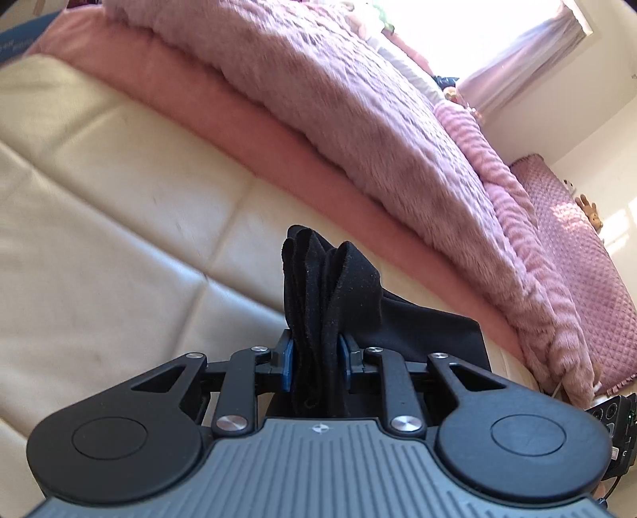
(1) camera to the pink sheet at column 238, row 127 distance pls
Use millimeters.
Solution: 328
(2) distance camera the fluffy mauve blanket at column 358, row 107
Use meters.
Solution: 0.35
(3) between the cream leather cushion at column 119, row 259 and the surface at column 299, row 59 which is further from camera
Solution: surface at column 299, row 59
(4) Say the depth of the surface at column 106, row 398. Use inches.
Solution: 2
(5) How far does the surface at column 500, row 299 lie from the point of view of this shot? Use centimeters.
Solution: 57
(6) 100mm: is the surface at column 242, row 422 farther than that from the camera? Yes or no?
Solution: No.
